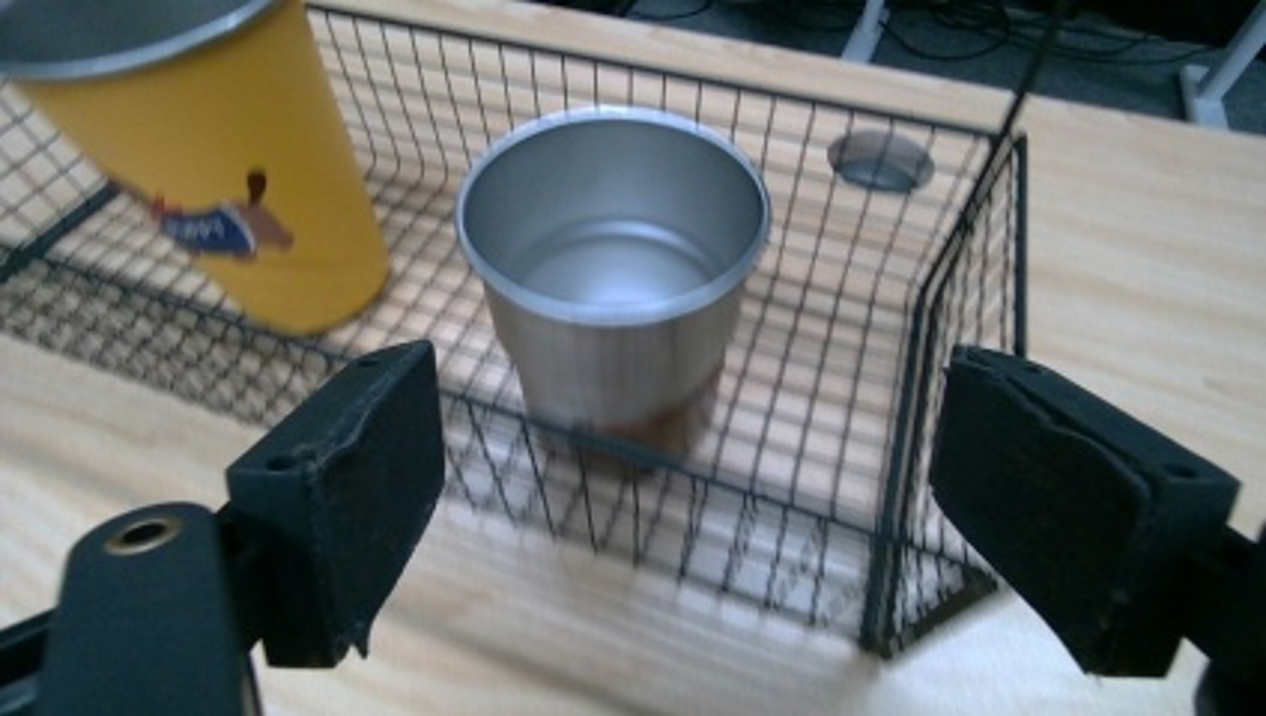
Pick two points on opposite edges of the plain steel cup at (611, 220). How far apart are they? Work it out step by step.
Physical size ~ 9.5 cm
Endpoints: (546, 420), (647, 111)
Size in pixels = sqrt((647 - 546)**2 + (420 - 111)**2) = 325 px
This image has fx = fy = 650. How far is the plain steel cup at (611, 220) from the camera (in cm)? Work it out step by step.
Depth = focal length * physical size / size in pixels = 650 * 9.5 / 325 = 19.0 cm
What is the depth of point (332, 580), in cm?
6.4
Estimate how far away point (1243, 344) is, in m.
0.242
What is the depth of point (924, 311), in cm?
25.0
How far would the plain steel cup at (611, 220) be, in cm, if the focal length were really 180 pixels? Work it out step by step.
Depth = focal length * physical size / size in pixels = 180 * 9.5 / 325 = 5.3 cm
